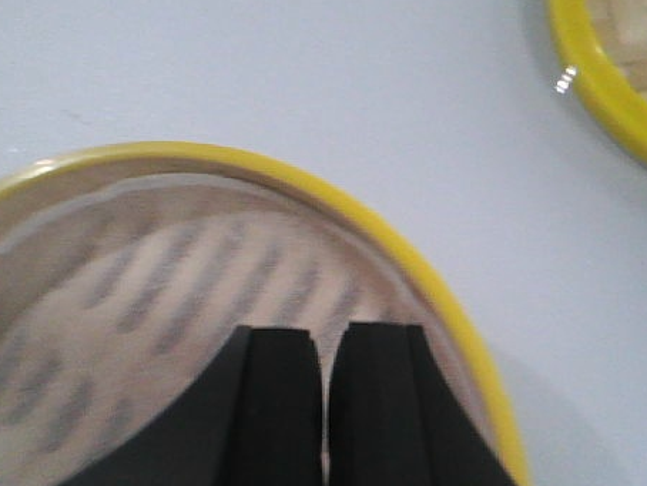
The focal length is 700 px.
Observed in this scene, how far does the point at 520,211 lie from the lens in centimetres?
33.3

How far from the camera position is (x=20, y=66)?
383 mm

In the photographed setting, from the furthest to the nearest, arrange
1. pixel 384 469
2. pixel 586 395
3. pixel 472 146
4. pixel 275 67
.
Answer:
pixel 275 67 > pixel 472 146 > pixel 586 395 > pixel 384 469

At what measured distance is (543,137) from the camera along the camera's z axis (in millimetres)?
341

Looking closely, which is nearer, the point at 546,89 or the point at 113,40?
the point at 546,89

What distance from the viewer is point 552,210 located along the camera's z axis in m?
0.331

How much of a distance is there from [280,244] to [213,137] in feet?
0.283

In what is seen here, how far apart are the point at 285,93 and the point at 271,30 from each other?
0.039 m

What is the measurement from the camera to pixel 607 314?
316mm

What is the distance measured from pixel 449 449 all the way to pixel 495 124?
0.282 meters

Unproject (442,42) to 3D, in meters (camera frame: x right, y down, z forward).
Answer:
(0.062, -0.105, 0.360)

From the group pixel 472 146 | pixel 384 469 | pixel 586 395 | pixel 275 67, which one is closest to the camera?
pixel 384 469

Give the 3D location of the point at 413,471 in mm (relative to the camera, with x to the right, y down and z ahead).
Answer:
(10, 26, 80)

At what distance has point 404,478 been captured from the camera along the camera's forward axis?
0.079 m

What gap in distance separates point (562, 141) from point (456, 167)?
0.172ft

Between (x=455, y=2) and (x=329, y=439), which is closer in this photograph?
(x=329, y=439)

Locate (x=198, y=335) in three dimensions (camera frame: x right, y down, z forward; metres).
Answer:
(-0.052, 0.039, 0.294)

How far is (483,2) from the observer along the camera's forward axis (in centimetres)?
36.4

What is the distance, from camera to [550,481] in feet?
0.986

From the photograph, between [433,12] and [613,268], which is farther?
[433,12]

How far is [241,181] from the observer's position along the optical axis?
0.295 meters

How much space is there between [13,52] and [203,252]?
18.2 centimetres

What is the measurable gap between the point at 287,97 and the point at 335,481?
11.65 inches
